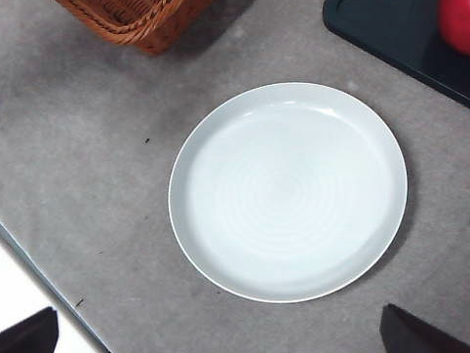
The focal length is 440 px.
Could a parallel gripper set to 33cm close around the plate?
yep
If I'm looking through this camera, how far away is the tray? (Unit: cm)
38.2cm from the camera.
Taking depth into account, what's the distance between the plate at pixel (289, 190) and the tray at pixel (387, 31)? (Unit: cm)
Estimated: 16.6cm.
